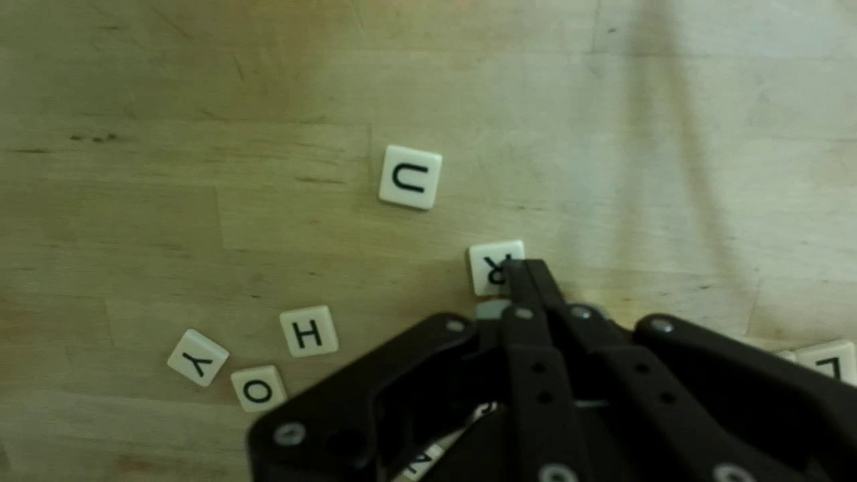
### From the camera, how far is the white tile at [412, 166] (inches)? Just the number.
6.3

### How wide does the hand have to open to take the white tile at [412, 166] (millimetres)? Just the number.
19

